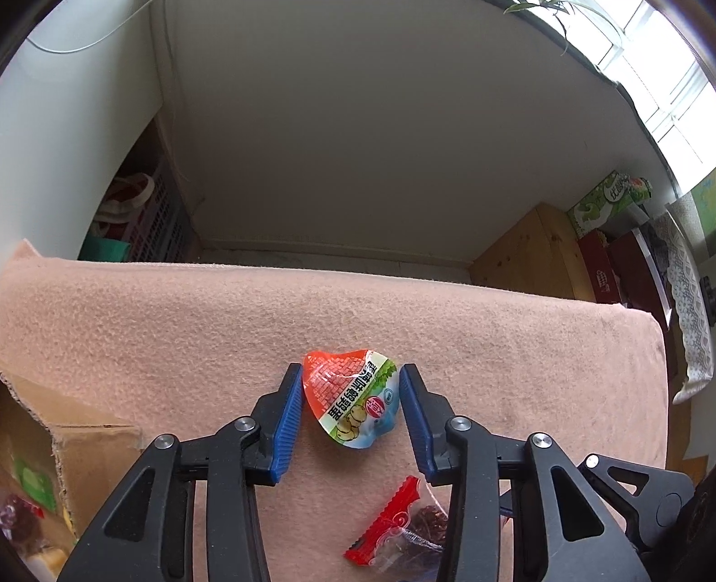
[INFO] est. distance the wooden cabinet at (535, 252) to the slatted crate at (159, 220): 993 millimeters
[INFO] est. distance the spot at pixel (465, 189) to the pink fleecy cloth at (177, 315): 697 millimeters
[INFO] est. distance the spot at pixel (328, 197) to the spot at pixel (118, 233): 494 millimeters
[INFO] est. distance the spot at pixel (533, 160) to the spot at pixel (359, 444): 714 millimeters
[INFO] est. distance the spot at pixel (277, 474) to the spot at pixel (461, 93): 569 millimeters
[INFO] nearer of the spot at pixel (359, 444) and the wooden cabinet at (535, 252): the spot at pixel (359, 444)
